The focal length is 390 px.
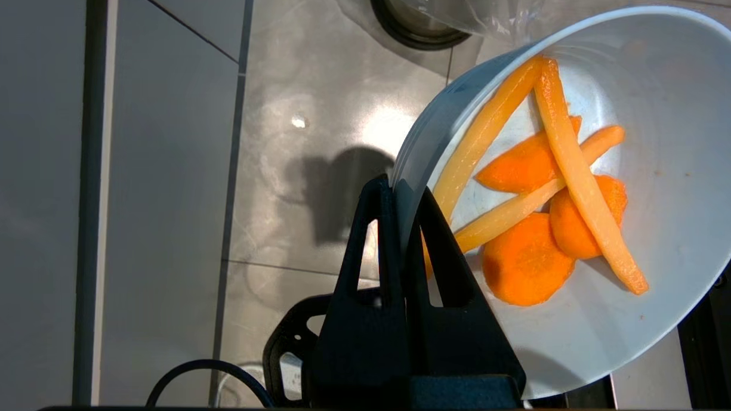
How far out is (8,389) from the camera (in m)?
0.248

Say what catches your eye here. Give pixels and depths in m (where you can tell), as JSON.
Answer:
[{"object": "trash bin", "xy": [414, 23], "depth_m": 0.683}, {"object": "dish", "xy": [666, 136]}, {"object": "scraps", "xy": [552, 214]}]

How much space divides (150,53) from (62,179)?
15.5 cm

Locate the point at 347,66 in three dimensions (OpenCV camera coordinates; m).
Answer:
(-0.033, -0.258, 0.724)

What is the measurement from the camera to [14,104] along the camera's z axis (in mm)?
230

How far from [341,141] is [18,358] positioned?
564mm

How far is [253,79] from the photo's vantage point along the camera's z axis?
72.5 centimetres

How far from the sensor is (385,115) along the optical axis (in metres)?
0.734

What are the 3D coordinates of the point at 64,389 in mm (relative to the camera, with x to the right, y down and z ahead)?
(-239, 146, 302)

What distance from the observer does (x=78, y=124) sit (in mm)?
282

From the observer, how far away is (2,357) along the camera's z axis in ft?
0.792

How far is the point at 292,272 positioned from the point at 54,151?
538 mm

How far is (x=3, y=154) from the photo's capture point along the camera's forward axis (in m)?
0.226

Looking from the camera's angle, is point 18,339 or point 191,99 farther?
point 191,99

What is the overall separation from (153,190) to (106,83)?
12.9 cm

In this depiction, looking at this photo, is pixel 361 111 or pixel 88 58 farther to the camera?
pixel 361 111

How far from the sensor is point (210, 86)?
20.49 inches
